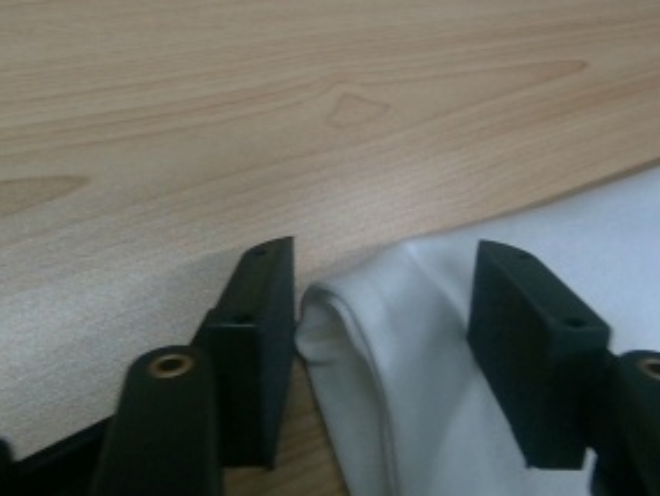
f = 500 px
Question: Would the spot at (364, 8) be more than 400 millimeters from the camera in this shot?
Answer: no

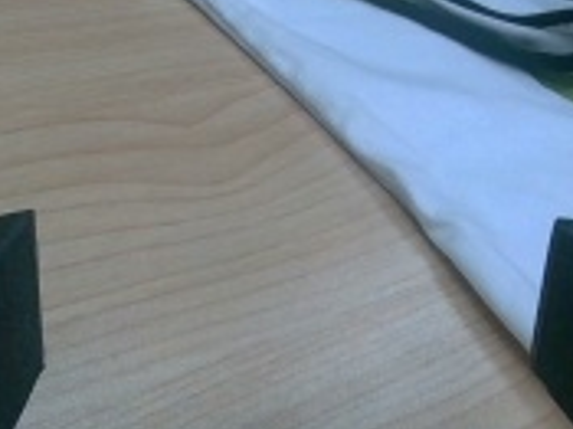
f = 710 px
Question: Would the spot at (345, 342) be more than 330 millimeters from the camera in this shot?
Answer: no

